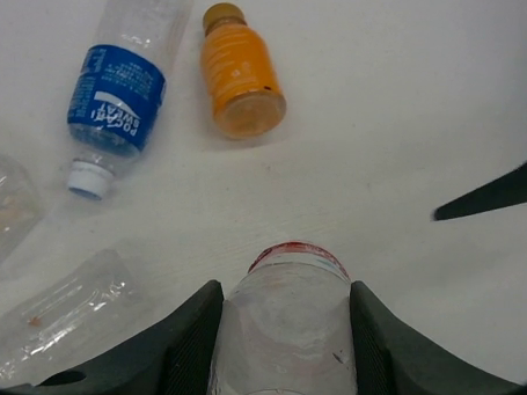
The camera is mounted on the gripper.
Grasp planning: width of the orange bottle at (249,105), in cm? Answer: 5.7 cm
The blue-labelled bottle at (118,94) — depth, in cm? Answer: 33.8 cm
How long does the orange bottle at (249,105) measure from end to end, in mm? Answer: 123 mm
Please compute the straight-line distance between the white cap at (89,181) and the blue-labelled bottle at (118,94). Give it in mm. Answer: 69 mm
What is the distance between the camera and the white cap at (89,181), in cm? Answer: 33.8 cm
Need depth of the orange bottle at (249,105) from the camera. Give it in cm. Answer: 36.7 cm
